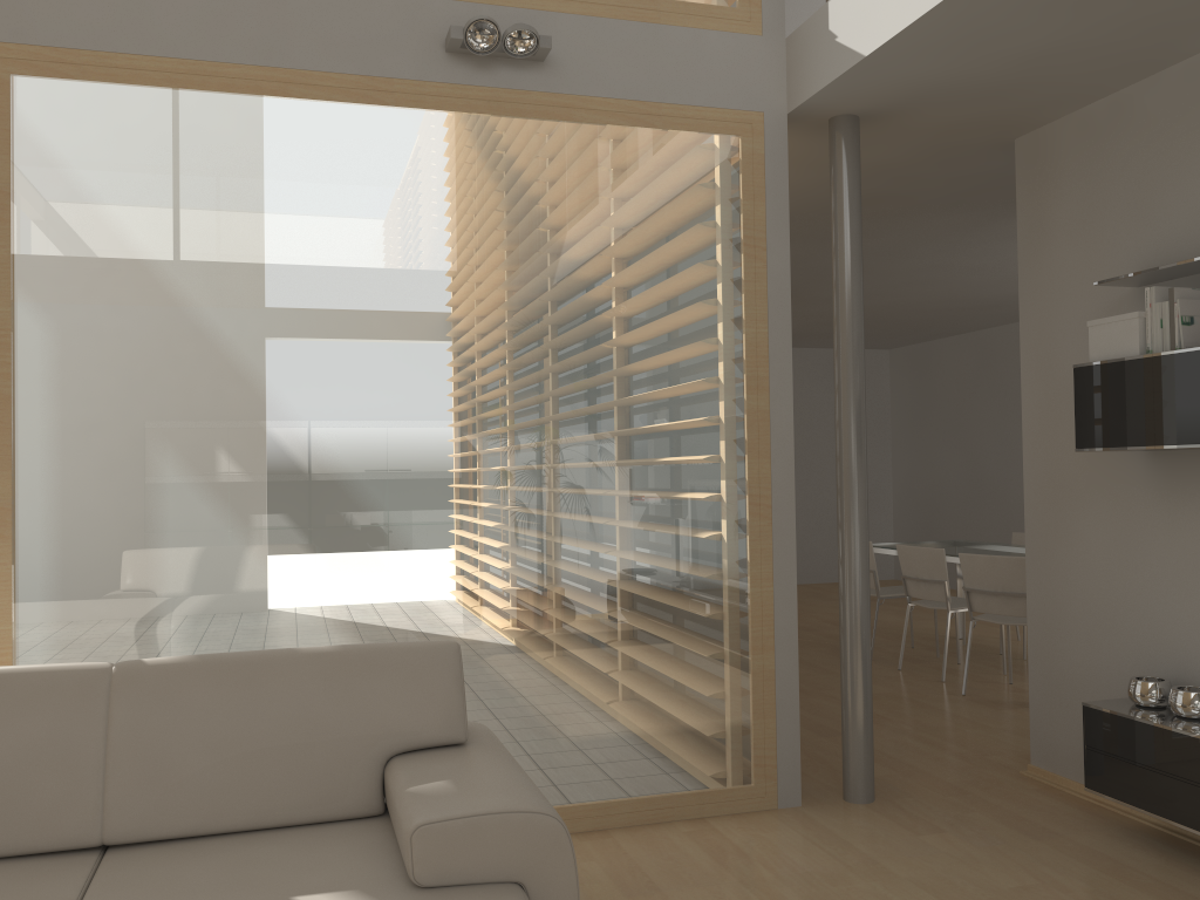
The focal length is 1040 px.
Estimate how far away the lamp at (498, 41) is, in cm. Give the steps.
Endpoints: (447, 33), (551, 46)
Physical size ≈ 37.0 cm
Size in the image = √((551 − 447)² + (46 − 33)²) = 105 px
Depth = focal length × physical size / size in the image = 1040 × 37.0 / 105 = 366.5 cm
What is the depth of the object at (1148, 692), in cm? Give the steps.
Endpoints: (1128, 691), (1169, 691)
Physical size ≈ 14.5 cm
Size in the image = 1169 − 1128 = 41 px
Depth = focal length × physical size / size in the image = 1040 × 14.5 / 41 = 367.8 cm
